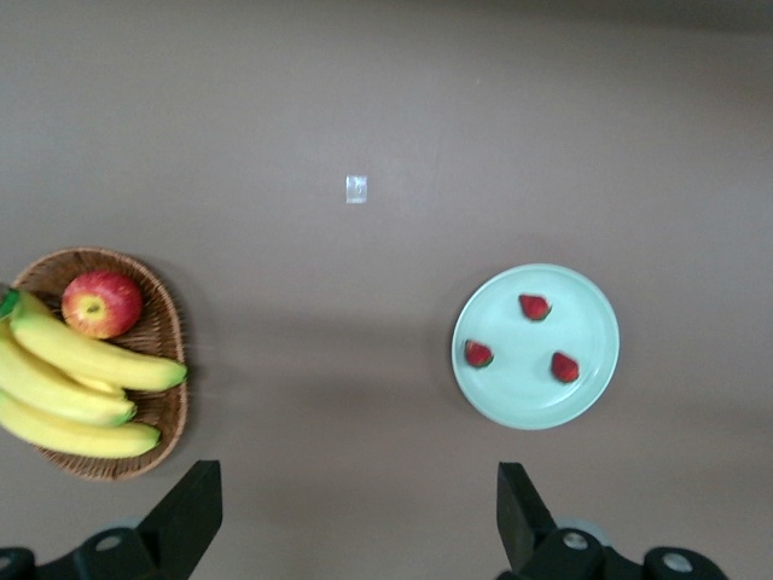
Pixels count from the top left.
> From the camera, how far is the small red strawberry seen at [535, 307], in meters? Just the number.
0.535
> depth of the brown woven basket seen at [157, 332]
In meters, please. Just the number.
0.546
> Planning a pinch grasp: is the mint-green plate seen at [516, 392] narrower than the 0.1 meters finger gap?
No
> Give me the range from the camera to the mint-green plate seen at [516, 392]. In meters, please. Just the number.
0.569
